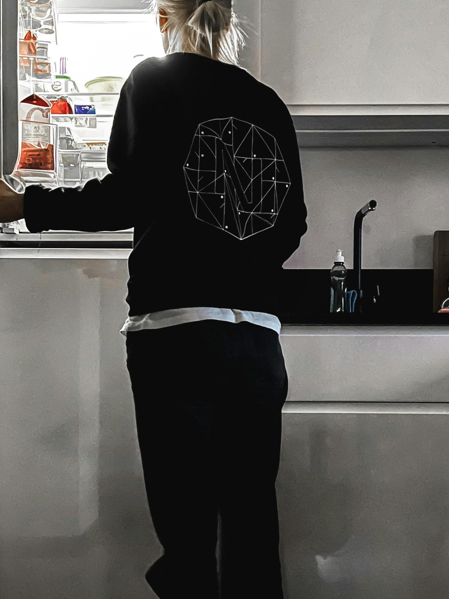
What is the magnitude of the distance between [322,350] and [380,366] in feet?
0.45

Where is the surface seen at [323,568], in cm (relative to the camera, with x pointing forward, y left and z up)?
(200, -22, -60)

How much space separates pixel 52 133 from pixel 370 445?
3.55 ft

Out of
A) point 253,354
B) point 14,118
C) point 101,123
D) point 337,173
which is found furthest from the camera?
point 337,173

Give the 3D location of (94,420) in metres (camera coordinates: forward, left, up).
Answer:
(2.02, 0.29, -0.27)

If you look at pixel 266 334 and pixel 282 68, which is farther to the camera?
pixel 282 68

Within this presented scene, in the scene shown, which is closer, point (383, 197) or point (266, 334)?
point (266, 334)

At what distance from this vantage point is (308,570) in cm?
200

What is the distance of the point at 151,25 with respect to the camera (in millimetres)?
2618

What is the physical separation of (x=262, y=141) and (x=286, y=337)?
2.02 feet

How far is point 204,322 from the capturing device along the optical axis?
147cm

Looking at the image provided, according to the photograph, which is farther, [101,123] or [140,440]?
[101,123]

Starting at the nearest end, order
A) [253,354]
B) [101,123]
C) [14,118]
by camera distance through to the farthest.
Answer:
[253,354]
[14,118]
[101,123]

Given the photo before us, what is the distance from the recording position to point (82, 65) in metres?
2.68

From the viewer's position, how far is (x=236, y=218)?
1.48 meters

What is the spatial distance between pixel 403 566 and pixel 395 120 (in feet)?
4.07

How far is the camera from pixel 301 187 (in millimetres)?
1567

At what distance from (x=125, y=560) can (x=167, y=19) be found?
1173mm

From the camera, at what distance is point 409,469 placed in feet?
6.58

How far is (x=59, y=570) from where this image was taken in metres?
2.01

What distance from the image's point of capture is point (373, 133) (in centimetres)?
264

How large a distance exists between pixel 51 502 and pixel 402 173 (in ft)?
4.90

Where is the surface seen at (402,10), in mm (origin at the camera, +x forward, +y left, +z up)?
(2487, -503, 815)
